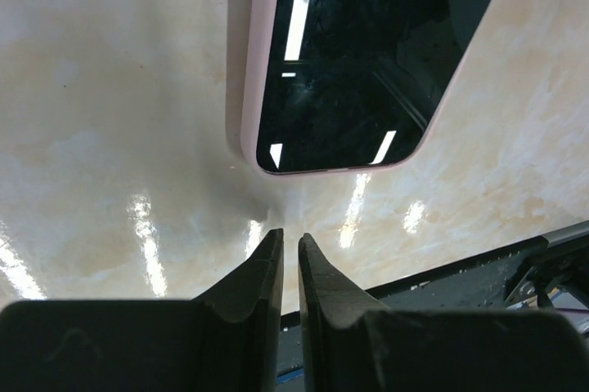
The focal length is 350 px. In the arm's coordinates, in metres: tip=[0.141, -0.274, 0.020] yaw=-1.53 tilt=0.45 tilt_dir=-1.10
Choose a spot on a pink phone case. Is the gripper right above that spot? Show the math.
Pink phone case: pixel (249, 90)
Going straight down, the gripper lands at: (276, 223)
Offset right in the picture ≈ -0.011 m
Offset up in the picture ≈ 0.067 m
Picture right, in the arm's axes = (cos(yaw), sin(yaw)) = (cos(-1.53), sin(-1.53)) = (0.041, -0.999)
Picture up, in the arm's axes = (-sin(yaw), cos(yaw)) = (0.999, 0.041)
Move = offset right · picture right + offset up · picture up = -0.011 · (0.041, -0.999) + 0.067 · (0.999, 0.041) = (0.066, 0.014) m
New position = tip + move = (0.141, -0.274) + (0.066, 0.014) = (0.207, -0.260) m
Distance to move = √(0.066² + 0.014²) = 0.067 m
Lined up (within 0.02 m)? 0.067 ≥ 0.02, so no
